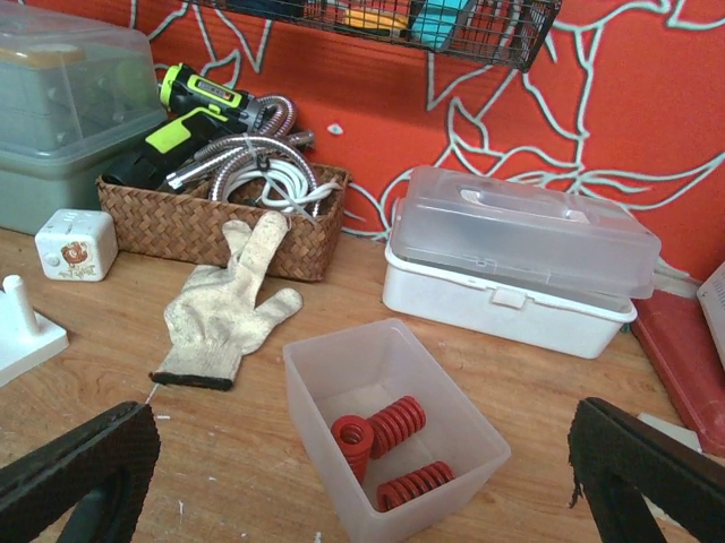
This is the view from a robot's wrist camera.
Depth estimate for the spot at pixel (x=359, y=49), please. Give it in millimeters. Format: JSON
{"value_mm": 549}

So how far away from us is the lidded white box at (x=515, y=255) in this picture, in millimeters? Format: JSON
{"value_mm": 439}

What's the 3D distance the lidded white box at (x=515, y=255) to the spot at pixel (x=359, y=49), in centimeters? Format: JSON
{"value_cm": 32.4}

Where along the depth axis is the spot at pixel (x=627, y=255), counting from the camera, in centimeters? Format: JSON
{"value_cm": 42.2}

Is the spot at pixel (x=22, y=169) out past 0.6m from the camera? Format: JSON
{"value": false}

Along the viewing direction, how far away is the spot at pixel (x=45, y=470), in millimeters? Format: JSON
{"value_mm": 65}

